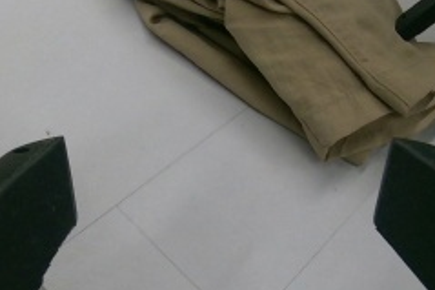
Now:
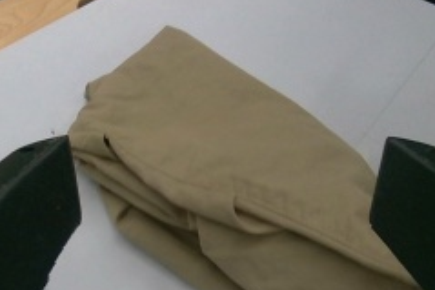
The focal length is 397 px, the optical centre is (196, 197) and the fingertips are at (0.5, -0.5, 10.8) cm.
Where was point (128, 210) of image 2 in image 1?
[162, 17]
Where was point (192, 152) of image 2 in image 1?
out of view
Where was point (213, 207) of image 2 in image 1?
out of view
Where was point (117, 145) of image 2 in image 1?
out of view
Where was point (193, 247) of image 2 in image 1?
[219, 43]
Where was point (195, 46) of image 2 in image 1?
out of view
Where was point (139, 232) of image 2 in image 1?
[169, 31]
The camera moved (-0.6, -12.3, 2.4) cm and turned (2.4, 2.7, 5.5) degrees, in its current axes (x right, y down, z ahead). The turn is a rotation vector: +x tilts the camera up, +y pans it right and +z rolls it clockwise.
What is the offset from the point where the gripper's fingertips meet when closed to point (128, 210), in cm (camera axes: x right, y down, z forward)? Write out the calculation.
Same point in image 1: (162, 17)
Lens distortion: small
Without the rotation = (162, 17) rotated by (-2.4, -2.7, -5.5) degrees = (128, 41)
Parallax in y = 41 − 210 = -169 px
Pixels from centre = 41 − 197 = -156 px
Depth = (focal length × move down − pixels from centre × move ahead) ÷ parallax = (397 × (-12.3) − (-156) × 2.4) ÷ (-169) = (-4883.1 − (-374.4)) ÷ (-169) = -4508.7 ÷ (-169) = 26.7 cm
Right of the camera = (x − centre x) × depth ÷ focal length = (128 − 196) × 26.7 ÷ 397 = -4.6 cm
Down from the camera = (y − centre y) × depth ÷ focal length = (210 − 197) × 26.7 ÷ 397 = 0.9 cm
From the fingertips = (right, down, depth) − fingertips = (-4.6, 0.9, 26.7) − (0.5, -0.5, 10.8) = (-5.1, 1.4, 15.9) cm
Would the fingertips close on that exact spot? no
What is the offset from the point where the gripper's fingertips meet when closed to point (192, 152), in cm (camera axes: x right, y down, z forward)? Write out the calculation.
Same point in image 1: out of view, so can't triangulate
Estimated depth ≈ 24.3 cm
Right of the camera = (x − centre x) × depth ÷ focal length = (192 − 196) × 24.3 ÷ 397 = -0.2 cm
Down from the camera = (y − centre y) × depth ÷ focal length = (152 − 197) × 24.3 ÷ 397 = -2.8 cm
From the fingertips = (right, down, depth) − fingertips = (-0.2, -2.8, 24.3) − (0.5, -0.5, 10.8) = (-0.7, -2.3, 13.5) cm
Would the fingertips close on that exact spot? no
